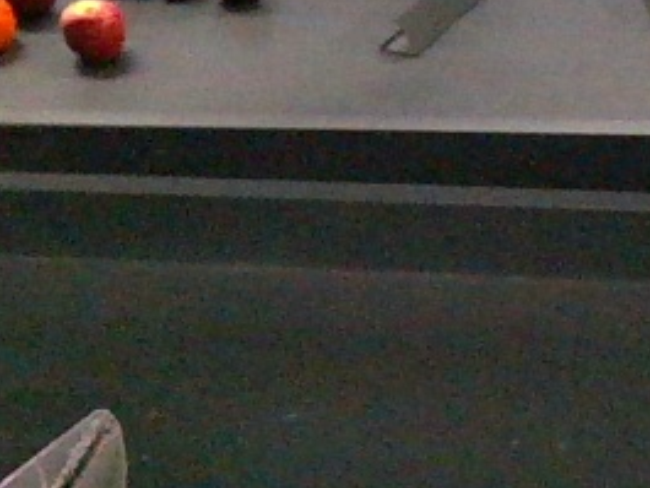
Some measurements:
[request] Less than 2000 mm between the lens and point (428, 393)? (Y/N)
[reply] Y.
[request] Point (45, 273) vs point (420, 364), which is nearer the lens? Answer in a sentence.
[reply] Point (420, 364) is the nearer one.
[request] I need to know which of point (229, 15) and point (153, 440) is farther from the camera. Answer in a sentence.
[reply] My answer is point (229, 15).
[request] How far does the camera sit from point (131, 376)? Report lengths in mm. Tell me briefly.
[reply] Somewhere near 741 mm.
